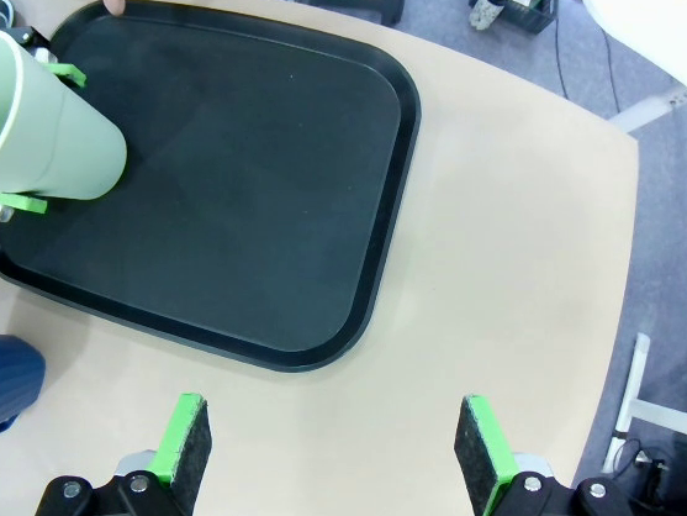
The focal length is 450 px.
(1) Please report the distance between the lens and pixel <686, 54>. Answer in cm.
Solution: 41.3
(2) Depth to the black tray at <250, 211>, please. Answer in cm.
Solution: 33.0
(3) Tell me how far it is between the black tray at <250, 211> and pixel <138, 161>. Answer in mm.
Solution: 103
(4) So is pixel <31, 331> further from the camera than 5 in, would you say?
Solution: Yes.
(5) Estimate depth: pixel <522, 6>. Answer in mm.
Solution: 1247
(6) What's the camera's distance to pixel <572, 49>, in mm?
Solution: 1382
